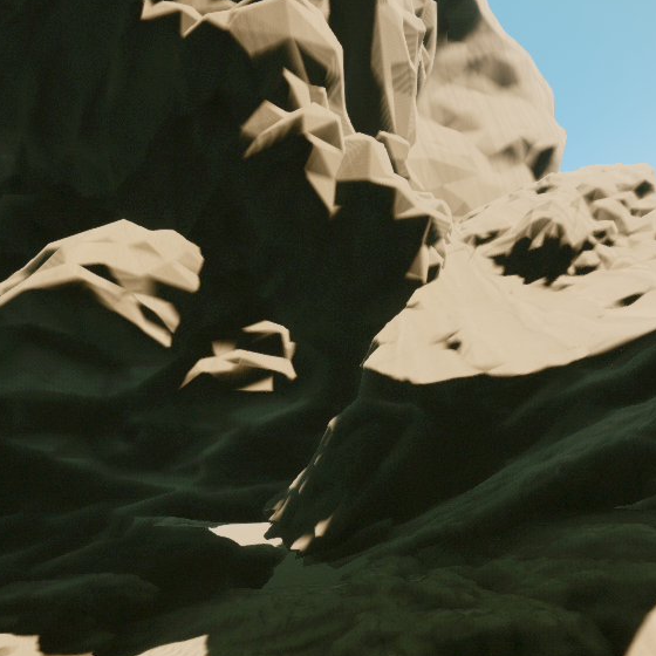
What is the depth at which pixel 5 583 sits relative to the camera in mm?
13011

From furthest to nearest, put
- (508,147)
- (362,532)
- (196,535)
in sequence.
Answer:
1. (508,147)
2. (196,535)
3. (362,532)

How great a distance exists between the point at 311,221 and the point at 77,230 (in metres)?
7.25

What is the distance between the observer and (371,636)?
928cm

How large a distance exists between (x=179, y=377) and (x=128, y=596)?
26.2ft

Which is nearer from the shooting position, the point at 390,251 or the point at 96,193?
the point at 390,251

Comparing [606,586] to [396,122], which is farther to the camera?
[396,122]

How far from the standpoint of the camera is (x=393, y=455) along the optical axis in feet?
25.6

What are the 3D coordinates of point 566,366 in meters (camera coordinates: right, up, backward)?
(4.09, -0.64, -6.53)

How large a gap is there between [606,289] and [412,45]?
1423 centimetres

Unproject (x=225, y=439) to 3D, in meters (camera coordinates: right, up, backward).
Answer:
(-3.58, -3.87, -13.19)

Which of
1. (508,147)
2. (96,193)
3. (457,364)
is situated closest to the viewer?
(457,364)

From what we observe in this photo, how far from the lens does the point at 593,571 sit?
9.54 meters

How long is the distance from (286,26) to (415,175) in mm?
9210

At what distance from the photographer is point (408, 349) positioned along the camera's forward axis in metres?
9.09

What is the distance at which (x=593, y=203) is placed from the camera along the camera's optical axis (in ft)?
40.7

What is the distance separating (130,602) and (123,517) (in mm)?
3721

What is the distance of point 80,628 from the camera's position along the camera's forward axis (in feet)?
35.4

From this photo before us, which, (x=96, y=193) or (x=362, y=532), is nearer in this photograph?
(x=362, y=532)

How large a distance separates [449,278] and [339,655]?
10633 mm

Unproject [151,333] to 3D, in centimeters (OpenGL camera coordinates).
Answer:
(-469, -12, -991)

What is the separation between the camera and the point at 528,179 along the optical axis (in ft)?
74.5

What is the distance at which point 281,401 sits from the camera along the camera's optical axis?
12.0 metres
